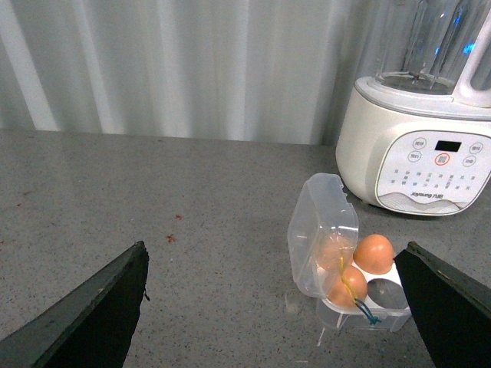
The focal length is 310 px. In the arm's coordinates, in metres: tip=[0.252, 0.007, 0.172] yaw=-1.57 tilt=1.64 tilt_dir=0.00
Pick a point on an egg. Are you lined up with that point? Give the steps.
Egg: pixel (374, 254)
Spot straight below the gripper: below the image
Offset right in the image ~ 0.136 m
Offset up in the image ~ 0.182 m
Image right, in the arm's axes = (cos(yaw), sin(yaw)) = (cos(-1.57), sin(-1.57)) = (0.001, -1.000)
Image up, in the arm's axes = (-sin(yaw), cos(yaw)) = (1.000, 0.001)
Move = offset right * image right + offset up * image up = 0.136 * (0.001, -1.000) + 0.182 * (1.000, 0.001) = (0.182, -0.136) m
Target = tip + move = (0.252, 0.007) + (0.182, -0.136) = (0.434, -0.129) m
Length of the move = sqrt(0.182**2 + (-0.136)**2) = 0.227 m
Lined up (within 0.02 m)? 0.227 >= 0.02, so no
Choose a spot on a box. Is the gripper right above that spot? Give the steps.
Box: pixel (323, 229)
Spot straight below the gripper: below the image
Offset right in the image ~ 0.060 m
Offset up in the image ~ 0.133 m
Image right, in the arm's axes = (cos(yaw), sin(yaw)) = (cos(-1.57), sin(-1.57)) = (0.001, -1.000)
Image up, in the arm's axes = (-sin(yaw), cos(yaw)) = (1.000, 0.001)
Move = offset right * image right + offset up * image up = 0.060 * (0.001, -1.000) + 0.133 * (1.000, 0.001) = (0.133, -0.060) m
Target = tip + move = (0.252, 0.007) + (0.133, -0.060) = (0.385, -0.053) m
Length of the move = sqrt(0.133**2 + (-0.060)**2) = 0.146 m
Lined up (within 0.02 m)? 0.146 >= 0.02, so no
